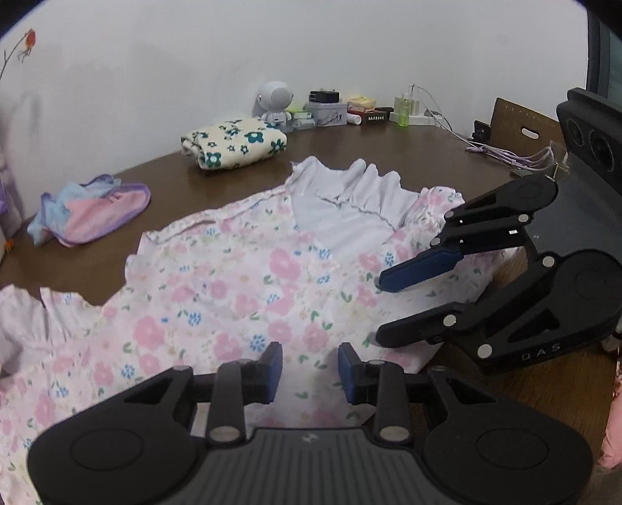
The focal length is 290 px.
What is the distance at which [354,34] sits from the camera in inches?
24.12

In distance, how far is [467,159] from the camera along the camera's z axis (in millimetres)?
535

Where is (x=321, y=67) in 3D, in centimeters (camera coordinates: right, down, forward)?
(2.8, -59.1, 63.8)

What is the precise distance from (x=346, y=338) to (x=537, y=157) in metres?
0.74

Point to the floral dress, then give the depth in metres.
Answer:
[233,288], 0.206 metres

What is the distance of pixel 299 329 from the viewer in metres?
0.18

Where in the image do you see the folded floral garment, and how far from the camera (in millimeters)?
[233, 146], 399 millimeters

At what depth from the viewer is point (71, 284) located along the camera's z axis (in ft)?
0.74

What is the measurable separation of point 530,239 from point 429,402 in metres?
0.11

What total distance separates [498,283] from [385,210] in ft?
0.47

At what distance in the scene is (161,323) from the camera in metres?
0.18

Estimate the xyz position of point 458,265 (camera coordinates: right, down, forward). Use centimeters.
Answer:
(12.0, -1.4, 21.4)

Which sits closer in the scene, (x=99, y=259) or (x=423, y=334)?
(x=423, y=334)

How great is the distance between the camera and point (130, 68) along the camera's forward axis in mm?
380

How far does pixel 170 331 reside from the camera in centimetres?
17.6

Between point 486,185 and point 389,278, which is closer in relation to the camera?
point 389,278

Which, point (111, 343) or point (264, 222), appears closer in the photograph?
point (111, 343)

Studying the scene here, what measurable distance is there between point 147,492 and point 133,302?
0.608 feet

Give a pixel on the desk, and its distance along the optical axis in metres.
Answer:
[389, 148], 0.534 metres

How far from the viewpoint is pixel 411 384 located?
0.09m

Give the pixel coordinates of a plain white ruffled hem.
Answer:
(350, 194)
